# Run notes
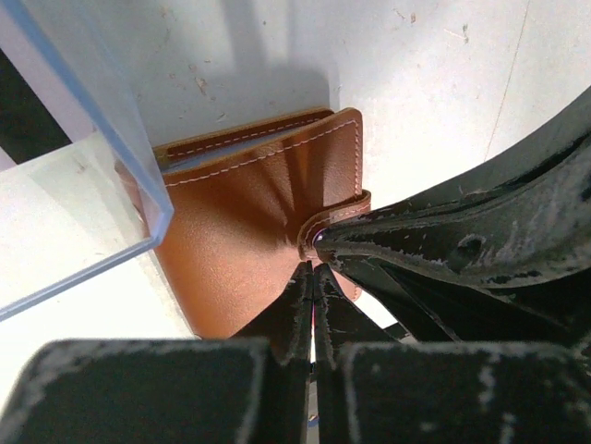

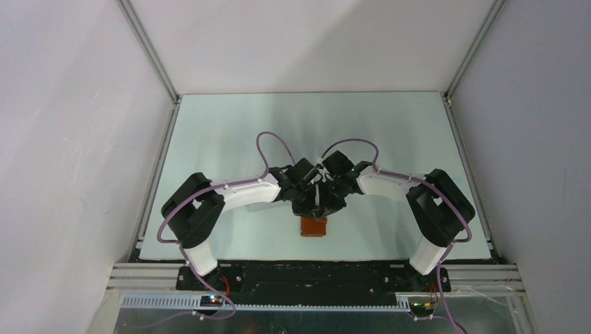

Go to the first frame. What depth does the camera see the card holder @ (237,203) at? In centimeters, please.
13.0 cm

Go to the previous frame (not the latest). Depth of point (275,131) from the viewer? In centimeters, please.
13.5 cm

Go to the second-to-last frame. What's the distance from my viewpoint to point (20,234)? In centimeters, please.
12.5 cm

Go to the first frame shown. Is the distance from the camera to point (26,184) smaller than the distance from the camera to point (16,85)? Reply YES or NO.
NO

